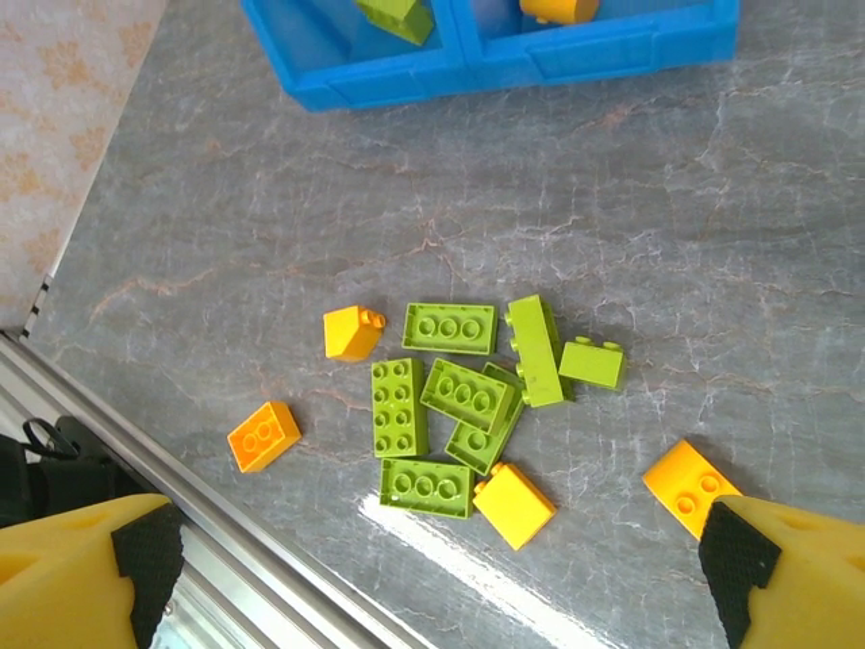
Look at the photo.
Q: If a printed copy of the photo were rotated by 180 degrees once, where would the small square orange brick at (265, 436) be, right or left?
A: right
Q: If you nudge a selection box from the small square orange brick at (265, 436) to the lime green lego at (599, 365) on this image using arrow keys, do you press right or left?
A: right
